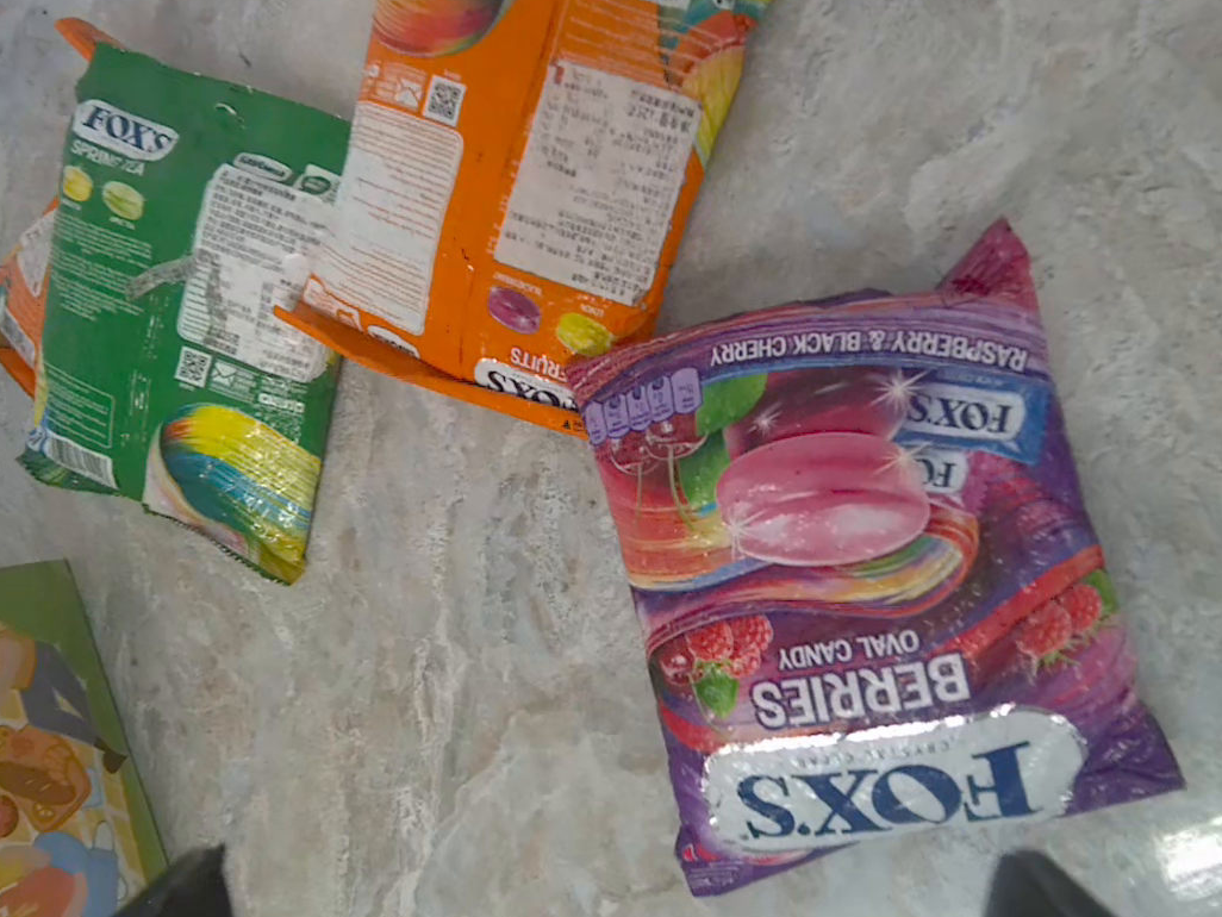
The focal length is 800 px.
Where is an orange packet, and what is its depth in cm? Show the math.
Location: (557, 35)
Edge pixels: (360, 95), (689, 210)
Size in pixels = sqrt((689 - 360)**2 + (210 - 95)**2) = 349 px
Actual size ~ 11.1 cm
Depth = focal length * actual size / size in pixels = 800 * 11.1 / 349 = 25.4 cm
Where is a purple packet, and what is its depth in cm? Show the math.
Location: (876, 600)
Edge pixels: (645, 635), (1082, 506)
Size in pixels = sqrt((1082 - 645)**2 + (635 - 506)**2) = 456 px
Actual size ~ 11.7 cm
Depth = focal length * actual size / size in pixels = 800 * 11.7 / 456 = 20.5 cm
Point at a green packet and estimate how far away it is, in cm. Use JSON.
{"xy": [185, 392], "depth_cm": 30.6}
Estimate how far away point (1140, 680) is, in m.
0.20
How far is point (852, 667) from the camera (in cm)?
20.3
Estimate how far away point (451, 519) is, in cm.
29.8
